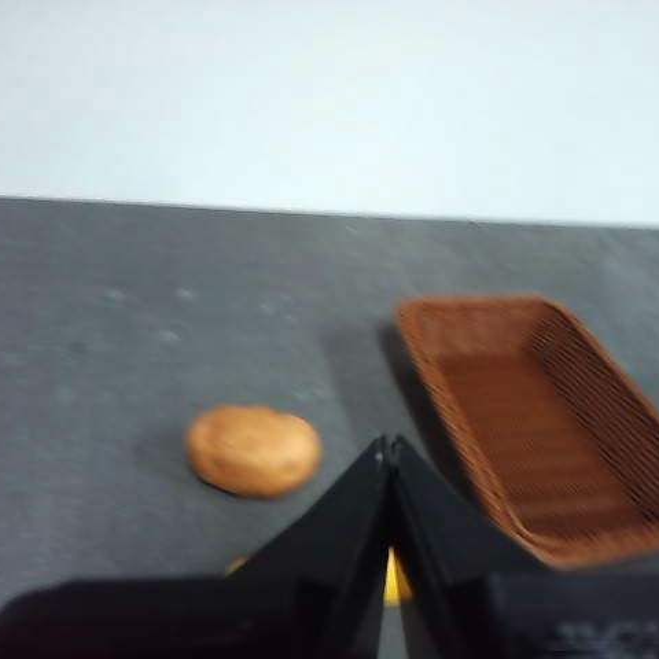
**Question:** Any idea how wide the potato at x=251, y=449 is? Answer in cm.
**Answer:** 6.3 centimetres

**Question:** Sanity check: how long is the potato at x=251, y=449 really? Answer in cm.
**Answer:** 9.3 centimetres

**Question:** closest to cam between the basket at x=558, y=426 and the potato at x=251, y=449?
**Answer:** The potato

